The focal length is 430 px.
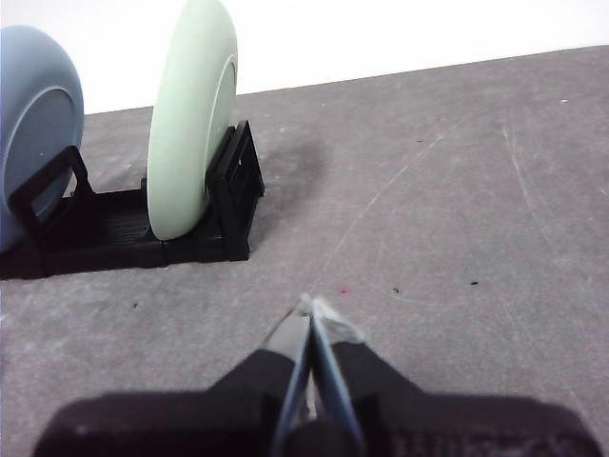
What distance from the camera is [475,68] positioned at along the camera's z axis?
693 millimetres

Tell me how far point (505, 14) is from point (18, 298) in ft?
2.462

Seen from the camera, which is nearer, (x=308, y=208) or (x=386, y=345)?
(x=386, y=345)

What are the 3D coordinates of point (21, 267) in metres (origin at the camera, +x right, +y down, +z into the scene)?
(-0.252, 0.034, 0.373)

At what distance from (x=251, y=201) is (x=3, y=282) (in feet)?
0.754

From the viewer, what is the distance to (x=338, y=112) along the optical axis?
618mm

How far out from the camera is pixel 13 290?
36.8cm

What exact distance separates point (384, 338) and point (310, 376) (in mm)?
158

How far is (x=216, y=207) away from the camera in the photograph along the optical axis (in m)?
0.337

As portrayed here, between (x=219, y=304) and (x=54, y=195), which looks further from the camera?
(x=54, y=195)

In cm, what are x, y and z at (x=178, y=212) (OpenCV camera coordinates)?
(-9.6, -1.0, 30.7)

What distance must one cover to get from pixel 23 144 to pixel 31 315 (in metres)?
0.135

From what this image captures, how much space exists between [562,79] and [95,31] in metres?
0.730

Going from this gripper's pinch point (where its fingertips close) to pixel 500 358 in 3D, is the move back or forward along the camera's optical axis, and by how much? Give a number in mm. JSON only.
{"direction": "forward", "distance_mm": 113}

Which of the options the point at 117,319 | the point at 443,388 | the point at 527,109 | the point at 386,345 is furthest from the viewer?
the point at 527,109

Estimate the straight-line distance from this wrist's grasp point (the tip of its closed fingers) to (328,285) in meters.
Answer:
0.186

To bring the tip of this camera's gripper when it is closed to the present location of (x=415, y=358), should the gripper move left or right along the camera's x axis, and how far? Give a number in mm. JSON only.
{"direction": "right", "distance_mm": 61}

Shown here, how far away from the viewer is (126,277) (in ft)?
1.188

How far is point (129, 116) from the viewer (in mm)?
745

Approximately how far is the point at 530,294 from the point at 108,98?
77.1 cm

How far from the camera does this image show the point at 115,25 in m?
0.714

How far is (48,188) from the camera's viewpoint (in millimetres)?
398

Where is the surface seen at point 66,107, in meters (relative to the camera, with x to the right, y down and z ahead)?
(-0.223, -0.109, 0.392)

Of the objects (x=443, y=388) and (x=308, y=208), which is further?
(x=308, y=208)

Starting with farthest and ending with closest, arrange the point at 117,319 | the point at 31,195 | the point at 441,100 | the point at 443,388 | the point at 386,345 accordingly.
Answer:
the point at 441,100, the point at 31,195, the point at 117,319, the point at 386,345, the point at 443,388

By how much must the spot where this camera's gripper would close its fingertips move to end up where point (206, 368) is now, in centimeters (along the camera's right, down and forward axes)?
(-6.6, 6.3, 13.7)

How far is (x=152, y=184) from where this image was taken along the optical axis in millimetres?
277
